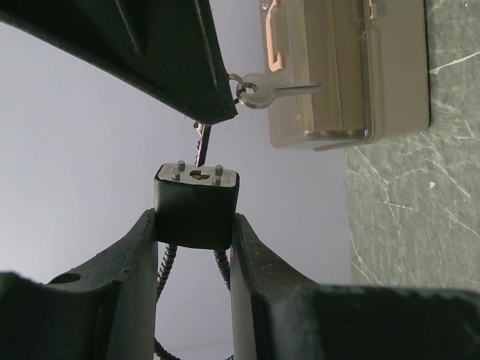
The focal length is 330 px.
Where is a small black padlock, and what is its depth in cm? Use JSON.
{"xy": [195, 190], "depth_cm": 12.4}
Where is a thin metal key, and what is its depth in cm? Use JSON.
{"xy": [262, 89], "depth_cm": 11.9}
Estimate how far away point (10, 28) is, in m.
0.671
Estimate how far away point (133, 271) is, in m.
0.085
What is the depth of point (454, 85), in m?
0.464
